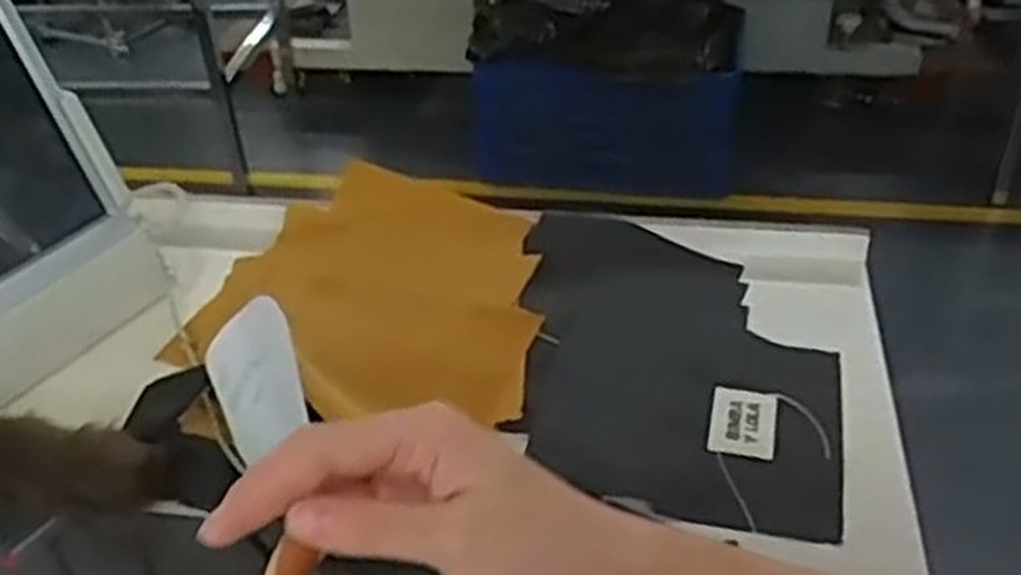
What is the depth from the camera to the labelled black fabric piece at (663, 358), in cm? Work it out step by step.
Edges: (541, 217), (837, 542)
Real size parallel to the image plane ≈ 26.3 cm
Size in pixels = √((837 - 541)² + (542 - 217)²) = 440 px
Focal length ≈ 1050 px
Depth = focal length × real size / size in pixels = 1050 × 26.3 / 440 = 62.8 cm
